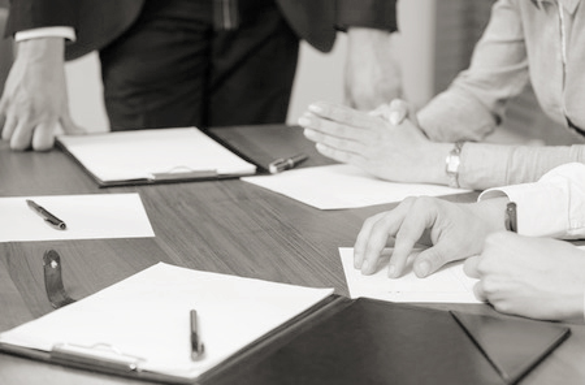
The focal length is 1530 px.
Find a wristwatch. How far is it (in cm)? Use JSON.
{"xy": [454, 164], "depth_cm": 238.2}
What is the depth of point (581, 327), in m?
1.790
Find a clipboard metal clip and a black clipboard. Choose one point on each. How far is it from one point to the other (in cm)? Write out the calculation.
Clipboard metal clip: pixel (95, 357), depth ~ 169.8 cm
Black clipboard: pixel (157, 174), depth ~ 243.8 cm
Difference in the image plane ~ 21.0 cm
Depth difference = 243.8 - 169.8 = 74.0 cm
Straight-line distance = sqrt(difference in the image plane**2 + depth difference**2) = sqrt(21.0**2 + 74.0**2) = 76.9 cm
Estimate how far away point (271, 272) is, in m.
1.979
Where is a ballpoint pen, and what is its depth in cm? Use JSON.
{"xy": [195, 337], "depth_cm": 171.2}
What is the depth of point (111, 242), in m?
2.109
